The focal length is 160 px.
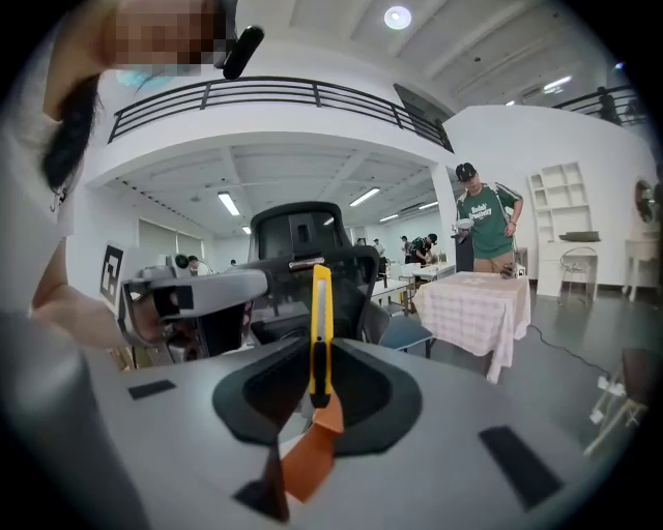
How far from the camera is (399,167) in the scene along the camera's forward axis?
2.690 meters

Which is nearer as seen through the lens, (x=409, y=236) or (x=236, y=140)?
(x=236, y=140)

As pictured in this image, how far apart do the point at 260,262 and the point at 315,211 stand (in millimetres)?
208

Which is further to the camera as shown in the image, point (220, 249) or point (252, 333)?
point (220, 249)

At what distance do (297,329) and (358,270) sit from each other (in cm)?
29.6

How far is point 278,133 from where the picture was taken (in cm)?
130.5

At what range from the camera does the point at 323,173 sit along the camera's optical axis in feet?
8.776

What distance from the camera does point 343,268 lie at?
0.459m

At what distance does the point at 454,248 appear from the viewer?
85.65 inches

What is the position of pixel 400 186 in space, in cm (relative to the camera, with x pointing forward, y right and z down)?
(350.2, 185.3, -196.3)

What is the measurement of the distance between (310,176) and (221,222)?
283.9 centimetres

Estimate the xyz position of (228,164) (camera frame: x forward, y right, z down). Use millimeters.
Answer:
(1639, -1293, -1317)

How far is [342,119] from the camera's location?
151.7cm

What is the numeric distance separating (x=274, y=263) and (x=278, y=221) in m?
0.121

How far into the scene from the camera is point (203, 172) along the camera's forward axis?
179.8 cm

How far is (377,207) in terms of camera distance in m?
4.328

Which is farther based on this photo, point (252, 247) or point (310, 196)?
point (310, 196)

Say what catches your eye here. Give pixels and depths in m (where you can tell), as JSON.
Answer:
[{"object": "orange box", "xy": [308, 455]}, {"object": "utility knife", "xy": [320, 311], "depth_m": 0.108}]
